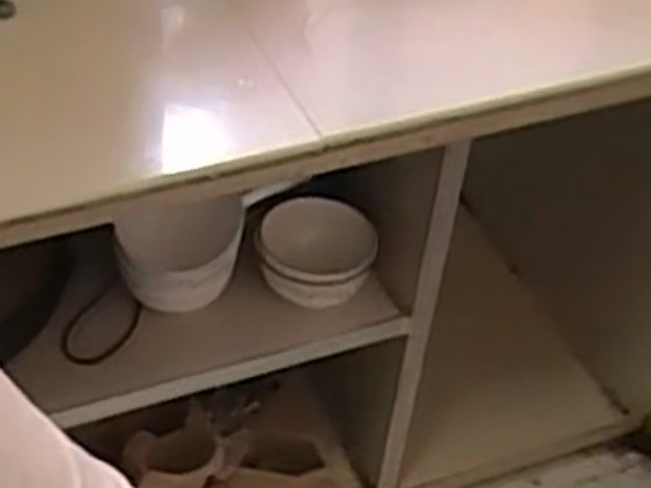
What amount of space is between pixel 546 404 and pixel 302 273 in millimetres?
566

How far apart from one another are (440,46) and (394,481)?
546mm

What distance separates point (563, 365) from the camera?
1591mm

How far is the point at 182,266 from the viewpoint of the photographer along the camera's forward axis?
1064 millimetres

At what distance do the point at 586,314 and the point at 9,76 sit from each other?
2.814ft

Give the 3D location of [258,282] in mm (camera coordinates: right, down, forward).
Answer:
(-70, 39, 1148)

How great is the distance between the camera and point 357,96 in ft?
4.689

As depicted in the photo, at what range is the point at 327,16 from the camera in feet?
4.350

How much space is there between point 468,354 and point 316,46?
19.55 inches

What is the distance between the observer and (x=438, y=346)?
5.101 ft

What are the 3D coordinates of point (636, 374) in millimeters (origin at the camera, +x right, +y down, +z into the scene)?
(407, 170, 1546)

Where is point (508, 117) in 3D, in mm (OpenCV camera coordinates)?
(150, -106, 931)

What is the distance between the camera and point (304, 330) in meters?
1.157

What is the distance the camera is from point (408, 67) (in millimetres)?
1406

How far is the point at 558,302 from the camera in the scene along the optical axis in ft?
5.172

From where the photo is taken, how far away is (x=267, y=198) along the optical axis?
115.5 centimetres
